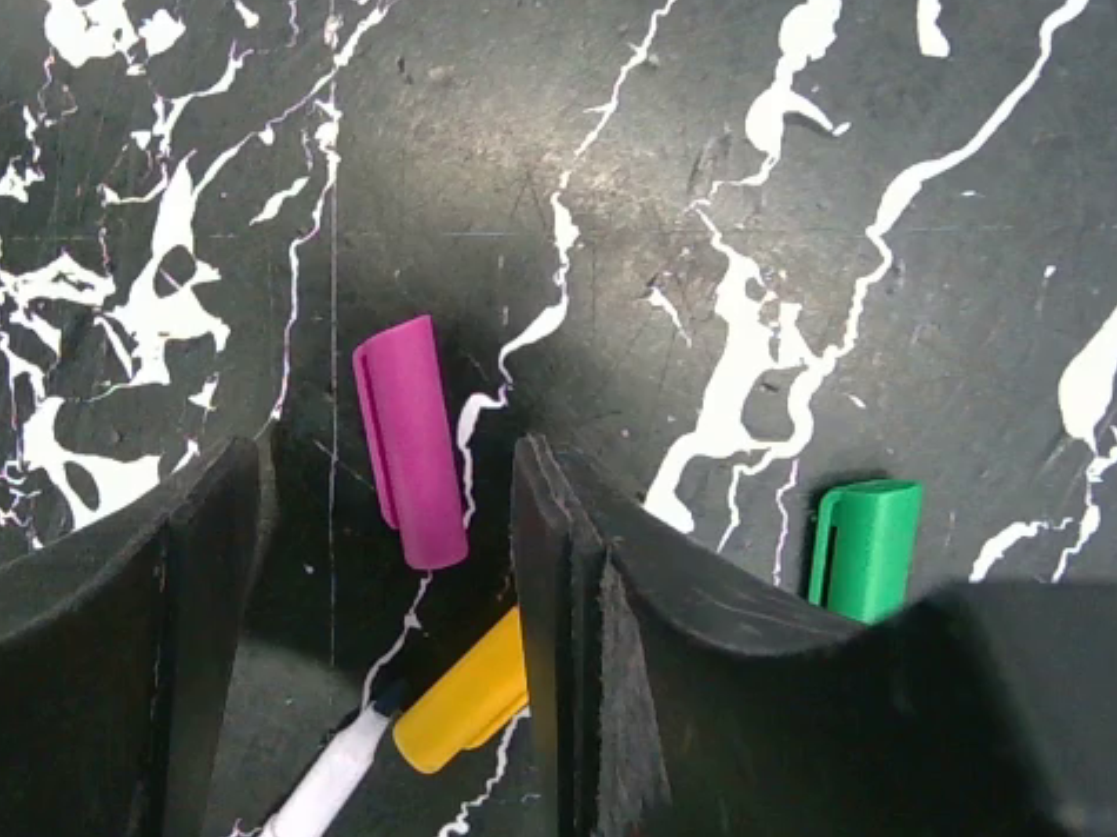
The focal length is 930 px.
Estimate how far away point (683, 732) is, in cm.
6.4
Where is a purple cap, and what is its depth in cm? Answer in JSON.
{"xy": [398, 375], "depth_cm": 15.2}
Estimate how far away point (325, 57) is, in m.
0.16
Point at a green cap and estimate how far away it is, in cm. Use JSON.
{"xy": [868, 520], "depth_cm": 14.9}
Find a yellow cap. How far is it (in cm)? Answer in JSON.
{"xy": [483, 692], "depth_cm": 15.7}
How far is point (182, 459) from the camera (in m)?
0.17
